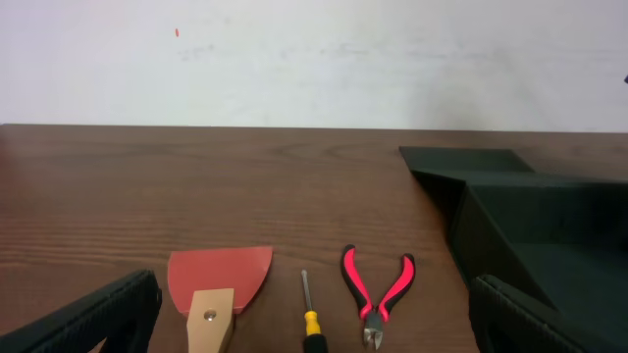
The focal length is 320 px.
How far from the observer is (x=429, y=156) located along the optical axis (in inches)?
21.02

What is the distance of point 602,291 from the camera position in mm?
301

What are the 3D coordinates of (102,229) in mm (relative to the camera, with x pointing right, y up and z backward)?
(-246, -60, -362)

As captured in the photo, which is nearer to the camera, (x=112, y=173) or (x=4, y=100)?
(x=112, y=173)

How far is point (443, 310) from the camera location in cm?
28.4

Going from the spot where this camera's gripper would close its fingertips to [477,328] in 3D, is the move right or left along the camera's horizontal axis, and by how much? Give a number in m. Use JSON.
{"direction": "right", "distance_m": 0.047}

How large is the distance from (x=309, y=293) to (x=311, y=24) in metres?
0.473

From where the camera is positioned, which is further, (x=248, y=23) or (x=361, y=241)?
(x=248, y=23)

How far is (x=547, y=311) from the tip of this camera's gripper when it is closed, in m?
0.058

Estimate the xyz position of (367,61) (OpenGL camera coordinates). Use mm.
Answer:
(95, 218, -598)

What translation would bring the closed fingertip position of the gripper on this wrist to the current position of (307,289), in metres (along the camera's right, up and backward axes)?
(-0.008, -0.071, -0.200)

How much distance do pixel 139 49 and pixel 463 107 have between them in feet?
2.084

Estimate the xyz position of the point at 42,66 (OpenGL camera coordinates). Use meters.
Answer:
(-0.518, 0.210, -0.595)

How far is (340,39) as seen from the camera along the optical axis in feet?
1.909

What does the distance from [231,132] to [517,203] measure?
483 mm

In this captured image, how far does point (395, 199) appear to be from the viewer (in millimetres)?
430

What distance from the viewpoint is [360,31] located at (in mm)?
574

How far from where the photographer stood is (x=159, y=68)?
0.605 m

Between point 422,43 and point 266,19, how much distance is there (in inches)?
11.28

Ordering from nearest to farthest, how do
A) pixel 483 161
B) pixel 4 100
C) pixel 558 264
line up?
pixel 558 264, pixel 483 161, pixel 4 100

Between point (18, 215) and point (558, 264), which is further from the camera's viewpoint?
point (18, 215)

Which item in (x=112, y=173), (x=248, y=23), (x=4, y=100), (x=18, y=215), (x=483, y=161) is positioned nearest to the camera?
(x=18, y=215)

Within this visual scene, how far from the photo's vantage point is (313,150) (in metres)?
0.550

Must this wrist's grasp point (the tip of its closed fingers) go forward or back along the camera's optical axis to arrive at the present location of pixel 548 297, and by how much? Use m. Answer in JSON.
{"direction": "forward", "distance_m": 0.113}

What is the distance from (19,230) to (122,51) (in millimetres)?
378

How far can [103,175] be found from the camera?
1.522 ft

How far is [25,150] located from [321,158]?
0.495 m
